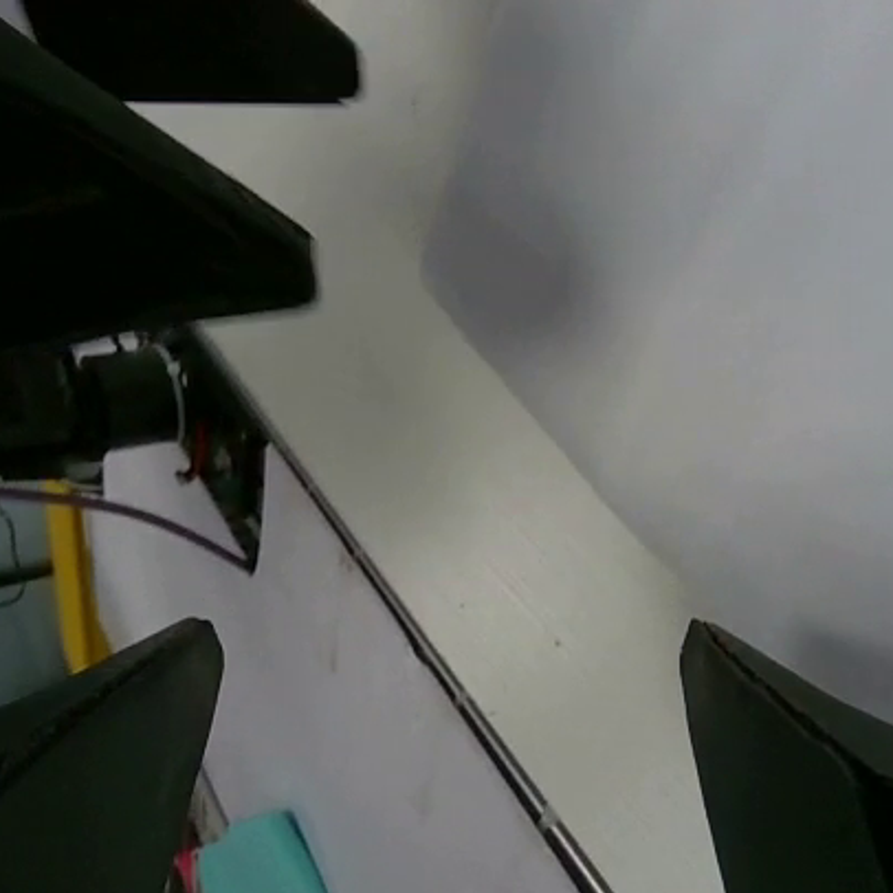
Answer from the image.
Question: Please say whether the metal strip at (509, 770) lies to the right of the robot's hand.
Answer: yes

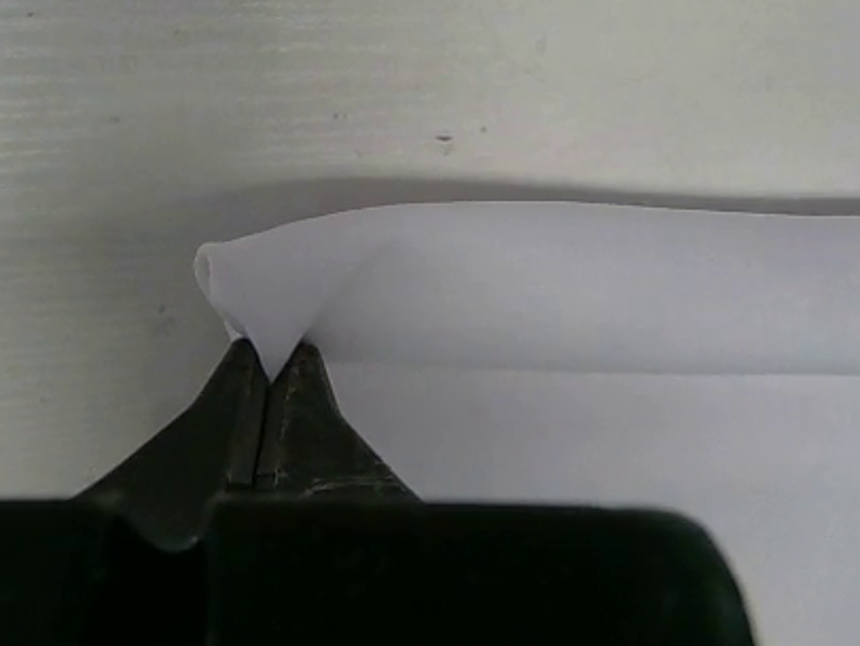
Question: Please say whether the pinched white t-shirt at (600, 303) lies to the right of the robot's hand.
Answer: yes

